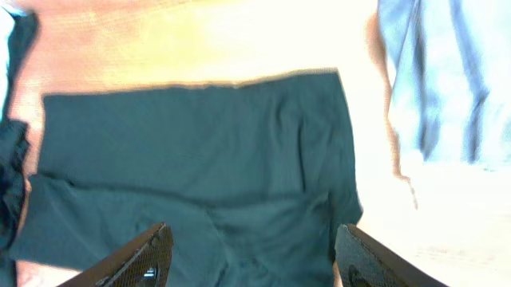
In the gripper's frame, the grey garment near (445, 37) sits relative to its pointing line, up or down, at 6 centimeters up.
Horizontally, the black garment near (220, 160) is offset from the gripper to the left.
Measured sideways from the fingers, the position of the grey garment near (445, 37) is 17 centimeters to the right.
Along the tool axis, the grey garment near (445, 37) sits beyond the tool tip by 17 centimeters.
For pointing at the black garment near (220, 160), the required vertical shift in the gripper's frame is down.
